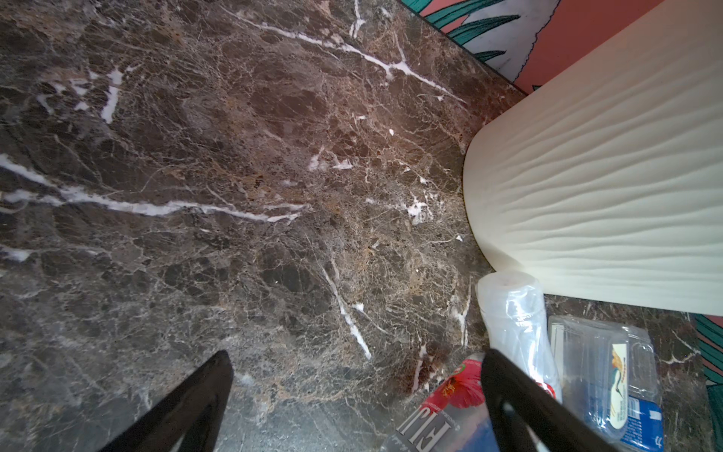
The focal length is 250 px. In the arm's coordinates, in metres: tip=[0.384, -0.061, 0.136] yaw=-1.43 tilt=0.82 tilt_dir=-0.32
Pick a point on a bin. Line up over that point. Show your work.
Bin: at (606, 176)
Where the gripper would land: (289, 323)
Error right in the image ~ 0.189 m
Error up in the image ~ 0.098 m
Image right, in the arm's axes = (cos(yaw), sin(yaw)) = (cos(-1.43), sin(-1.43)) = (0.140, -0.990)
Image up, in the arm's axes = (-sin(yaw), cos(yaw)) = (0.990, 0.140)
Move = error right * image right + error up * image up = 0.189 * (0.140, -0.990) + 0.098 * (0.990, 0.140) = (0.123, -0.173) m
Goal = tip + move = (0.384, -0.061) + (0.123, -0.173) = (0.507, -0.234) m
Length of the move = sqrt(0.123**2 + (-0.173)**2) = 0.212 m
Lined up before moving (within 0.02 m)? 0.212 >= 0.02, so no
